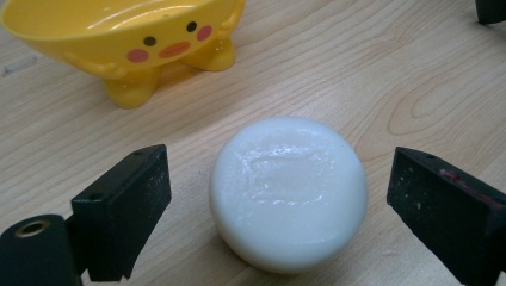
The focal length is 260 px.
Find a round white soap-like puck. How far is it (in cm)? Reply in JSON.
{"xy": [289, 185], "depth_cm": 10.0}
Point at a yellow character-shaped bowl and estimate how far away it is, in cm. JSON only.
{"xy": [116, 38], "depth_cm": 11.3}
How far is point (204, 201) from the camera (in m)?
0.133
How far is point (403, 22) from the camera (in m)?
0.204
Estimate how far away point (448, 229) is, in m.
0.068
